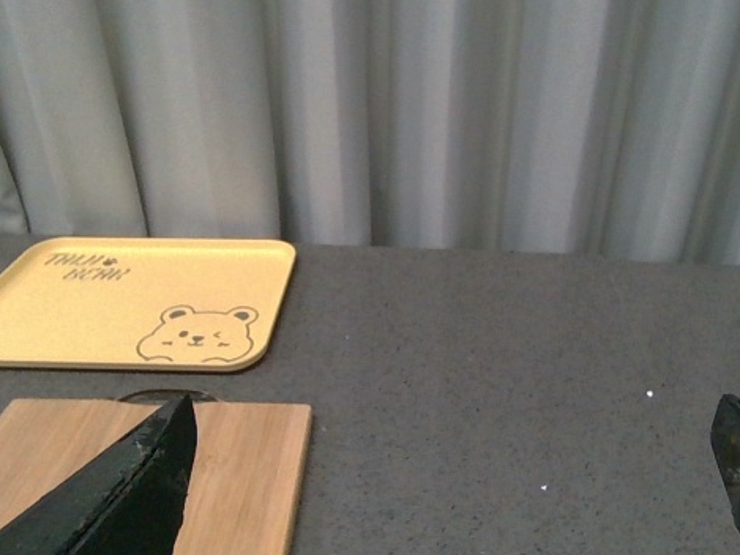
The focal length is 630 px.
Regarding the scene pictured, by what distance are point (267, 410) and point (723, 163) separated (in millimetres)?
565

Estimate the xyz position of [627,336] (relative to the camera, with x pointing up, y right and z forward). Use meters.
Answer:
(-0.056, 0.243, 0.585)

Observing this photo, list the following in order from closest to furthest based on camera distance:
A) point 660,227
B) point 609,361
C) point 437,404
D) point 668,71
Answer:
point 437,404, point 609,361, point 668,71, point 660,227

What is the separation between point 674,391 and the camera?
0.518 m

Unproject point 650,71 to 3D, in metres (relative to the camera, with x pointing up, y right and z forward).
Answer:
(0.217, 0.297, 0.649)

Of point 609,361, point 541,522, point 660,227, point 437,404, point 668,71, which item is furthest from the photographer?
point 660,227

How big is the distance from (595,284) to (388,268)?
0.740 ft

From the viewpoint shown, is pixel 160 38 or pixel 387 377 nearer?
pixel 387 377

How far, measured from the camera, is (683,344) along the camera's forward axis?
1.883 ft

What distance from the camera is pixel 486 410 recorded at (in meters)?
0.503

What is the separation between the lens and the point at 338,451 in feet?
1.539

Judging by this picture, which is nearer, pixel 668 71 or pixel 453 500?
pixel 453 500

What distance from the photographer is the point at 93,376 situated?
1.821 ft

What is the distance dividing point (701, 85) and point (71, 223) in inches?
28.23

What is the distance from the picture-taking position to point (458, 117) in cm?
67.2

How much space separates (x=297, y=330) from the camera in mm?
606

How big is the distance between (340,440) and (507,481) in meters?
0.127

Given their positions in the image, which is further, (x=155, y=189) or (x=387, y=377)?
(x=155, y=189)

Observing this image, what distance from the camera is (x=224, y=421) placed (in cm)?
47.9

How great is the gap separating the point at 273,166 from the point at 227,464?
0.392m

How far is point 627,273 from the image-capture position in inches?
27.10

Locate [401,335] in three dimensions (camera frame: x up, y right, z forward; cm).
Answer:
(-5.5, 3.0, 59.6)

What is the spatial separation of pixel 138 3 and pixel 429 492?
54.3 centimetres
